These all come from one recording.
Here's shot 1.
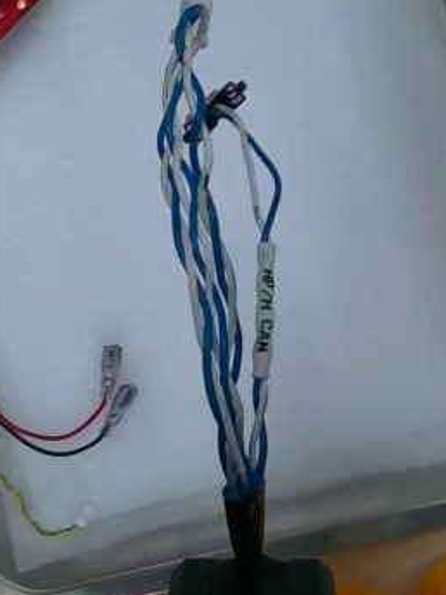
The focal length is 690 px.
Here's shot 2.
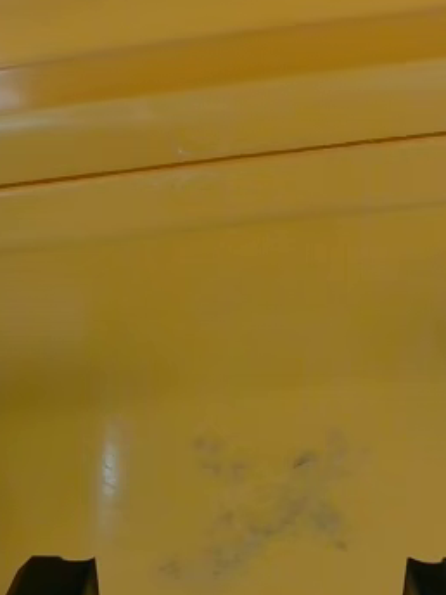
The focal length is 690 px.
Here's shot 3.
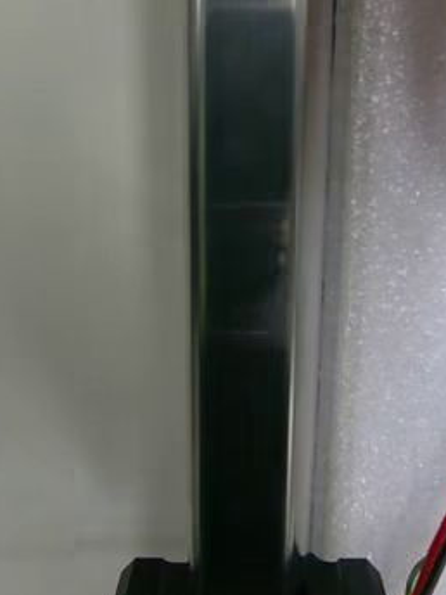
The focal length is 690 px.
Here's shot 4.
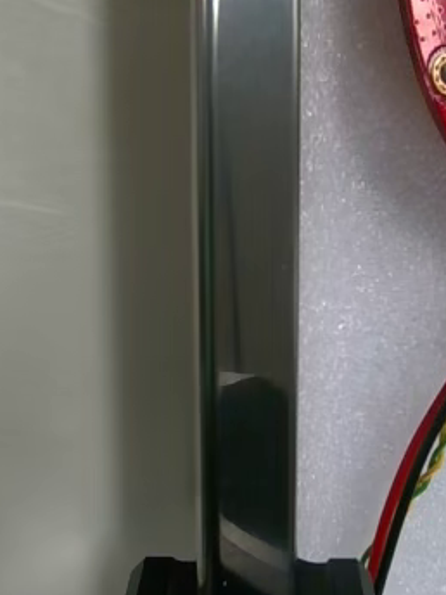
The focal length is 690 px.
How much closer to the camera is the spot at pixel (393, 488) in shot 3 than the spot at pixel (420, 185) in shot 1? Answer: 4.7 inches
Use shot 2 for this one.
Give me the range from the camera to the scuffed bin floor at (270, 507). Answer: Around 10.4 inches
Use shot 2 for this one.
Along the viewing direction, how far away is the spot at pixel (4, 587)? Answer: Around 11.4 inches
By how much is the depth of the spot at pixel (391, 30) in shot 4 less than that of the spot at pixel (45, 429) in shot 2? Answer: 4.7 inches
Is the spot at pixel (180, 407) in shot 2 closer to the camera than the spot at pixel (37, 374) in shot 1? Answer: Yes
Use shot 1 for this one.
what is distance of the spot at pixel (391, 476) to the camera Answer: Around 10.3 inches
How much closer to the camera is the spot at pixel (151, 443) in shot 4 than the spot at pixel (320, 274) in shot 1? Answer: 4.9 inches
